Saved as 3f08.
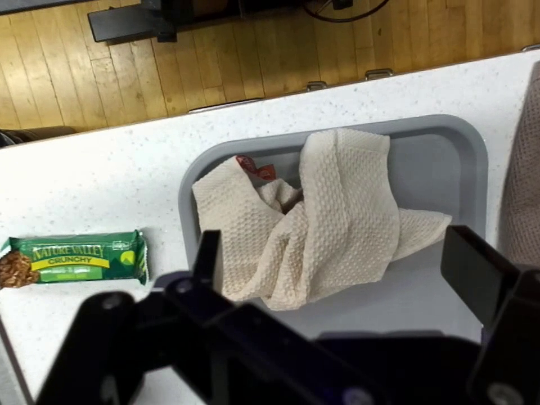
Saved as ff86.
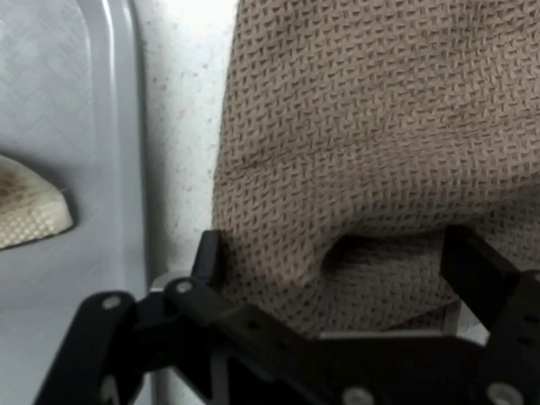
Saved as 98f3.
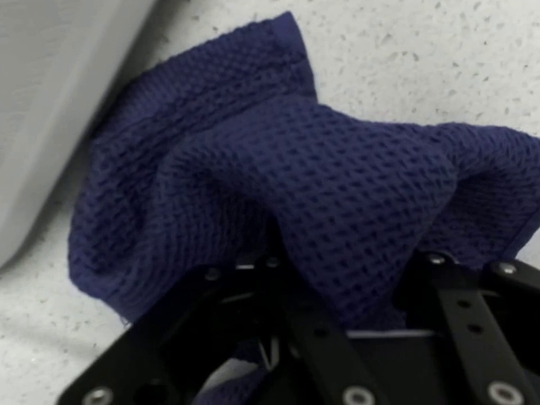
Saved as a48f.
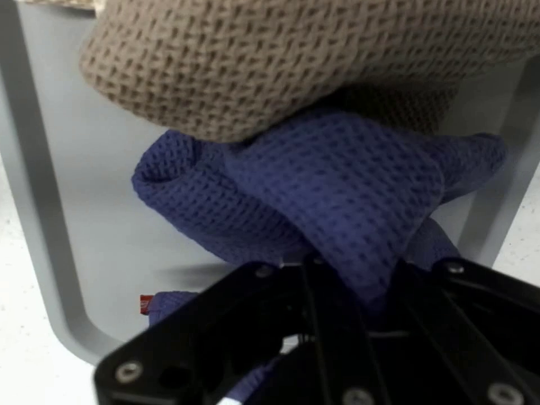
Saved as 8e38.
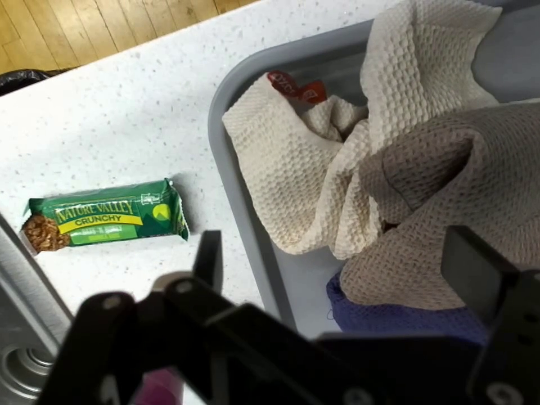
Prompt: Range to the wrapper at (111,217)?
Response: around 315 millimetres

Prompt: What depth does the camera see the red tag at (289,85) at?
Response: around 229 millimetres

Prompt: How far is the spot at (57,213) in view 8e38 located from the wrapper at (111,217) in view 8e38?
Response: around 42 millimetres

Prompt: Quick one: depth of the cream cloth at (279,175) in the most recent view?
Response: around 272 millimetres

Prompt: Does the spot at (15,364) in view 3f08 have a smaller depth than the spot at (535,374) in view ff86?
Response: no

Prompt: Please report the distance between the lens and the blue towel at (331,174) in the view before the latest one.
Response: around 120 millimetres

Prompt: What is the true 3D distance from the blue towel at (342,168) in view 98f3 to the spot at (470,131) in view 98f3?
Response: around 50 millimetres

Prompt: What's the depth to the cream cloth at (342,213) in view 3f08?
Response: around 349 millimetres

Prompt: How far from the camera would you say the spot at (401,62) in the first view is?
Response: around 1302 millimetres

